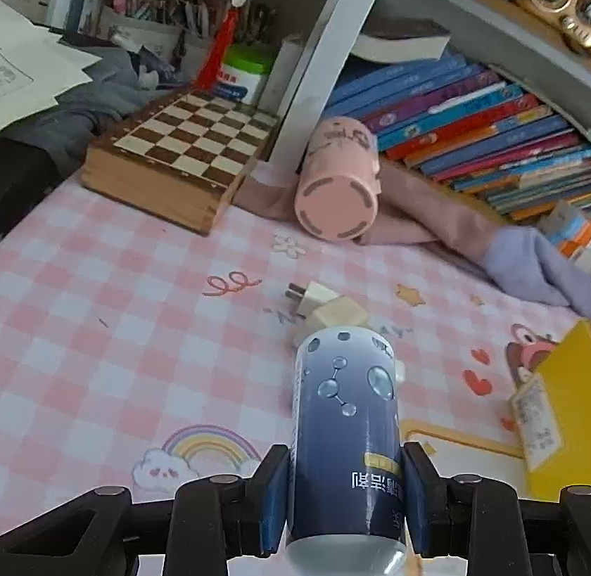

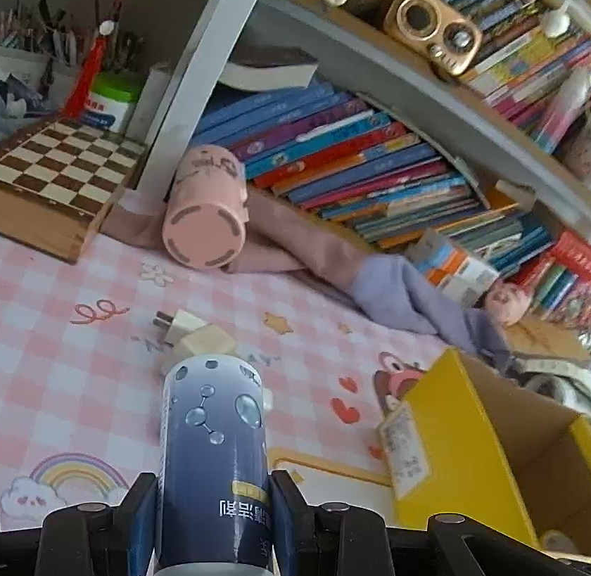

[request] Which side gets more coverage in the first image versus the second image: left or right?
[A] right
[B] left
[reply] B
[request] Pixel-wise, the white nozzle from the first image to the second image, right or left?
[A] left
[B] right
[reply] A
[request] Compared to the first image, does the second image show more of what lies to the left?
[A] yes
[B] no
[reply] B
